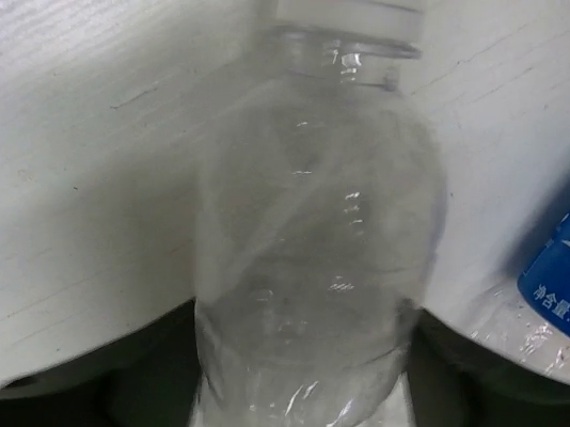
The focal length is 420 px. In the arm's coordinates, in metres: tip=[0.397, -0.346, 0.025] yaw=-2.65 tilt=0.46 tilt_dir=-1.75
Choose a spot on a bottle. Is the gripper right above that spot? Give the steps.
Bottle: at (321, 186)
Where the gripper would land: (302, 307)
Error right in the image ~ 0.007 m
Error up in the image ~ 0.044 m
Image right, in the arm's axes = (cos(yaw), sin(yaw)) = (cos(-2.65), sin(-2.65)) = (-0.882, -0.472)
Image up, in the arm's axes = (-sin(yaw), cos(yaw)) = (0.472, -0.882)
Move = error right * image right + error up * image up = 0.007 * (-0.882, -0.472) + 0.044 * (0.472, -0.882) = (0.015, -0.042) m
Target = tip + move = (0.397, -0.346) + (0.015, -0.042) = (0.412, -0.388) m
Distance to move = sqrt(0.015**2 + (-0.042)**2) = 0.045 m
Lined up (within 0.02 m)? 0.045 >= 0.02, so no
